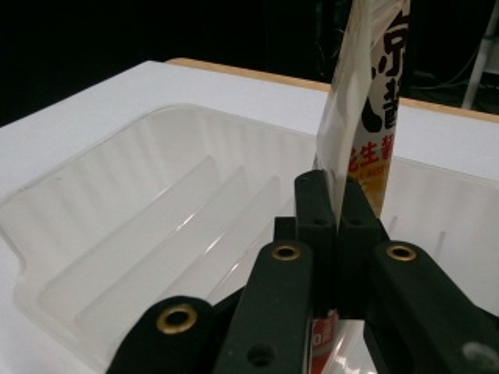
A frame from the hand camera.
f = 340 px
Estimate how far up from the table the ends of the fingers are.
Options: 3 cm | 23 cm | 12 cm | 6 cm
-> 12 cm
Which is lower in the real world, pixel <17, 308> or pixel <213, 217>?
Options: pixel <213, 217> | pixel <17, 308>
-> pixel <17, 308>
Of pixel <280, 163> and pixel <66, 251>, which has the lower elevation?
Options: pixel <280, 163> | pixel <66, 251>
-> pixel <66, 251>
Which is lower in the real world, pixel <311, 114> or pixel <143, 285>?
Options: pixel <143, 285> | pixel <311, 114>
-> pixel <311, 114>
